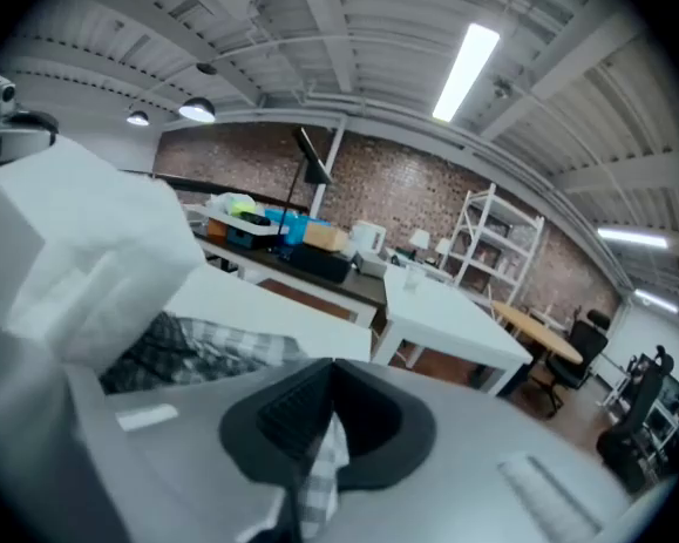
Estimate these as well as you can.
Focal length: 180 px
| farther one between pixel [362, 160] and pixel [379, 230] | Pixel [362, 160] |
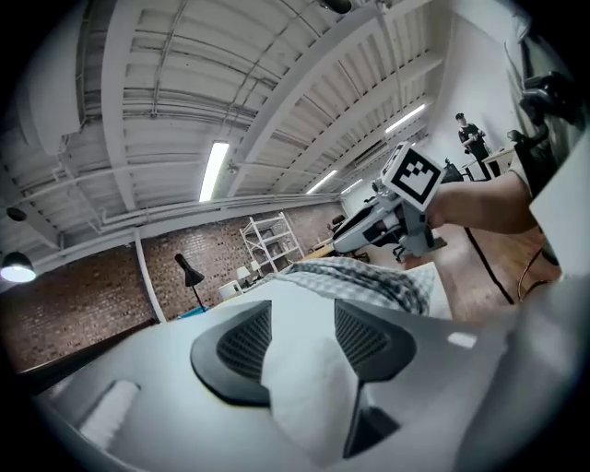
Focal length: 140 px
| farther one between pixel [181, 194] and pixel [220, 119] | Pixel [181, 194] |
